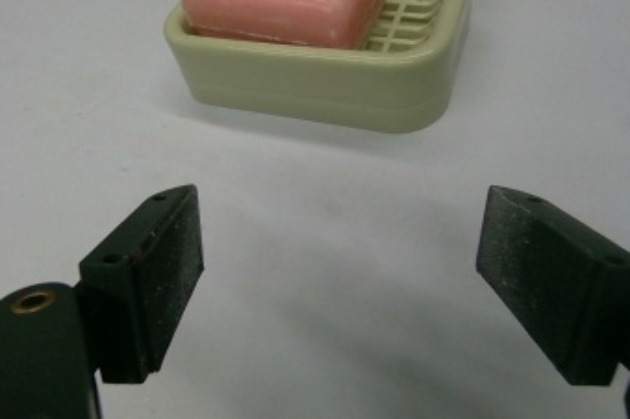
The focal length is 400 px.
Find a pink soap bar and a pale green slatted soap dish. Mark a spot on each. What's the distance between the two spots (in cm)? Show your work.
Pink soap bar: at (314, 10), depth ≈ 14.3 cm
Pale green slatted soap dish: at (377, 88), depth ≈ 14.5 cm
Offset in the image plane ≈ 3.6 cm
Depth offset = 14.5 − 14.3 = 0.2 cm
Distance = √(offset in the image plane² + depth offset²) = √(3.6² + 0.2²) = 3.6 cm
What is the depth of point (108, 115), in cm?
20.0
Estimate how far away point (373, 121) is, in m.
0.158
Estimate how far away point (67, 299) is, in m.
0.063
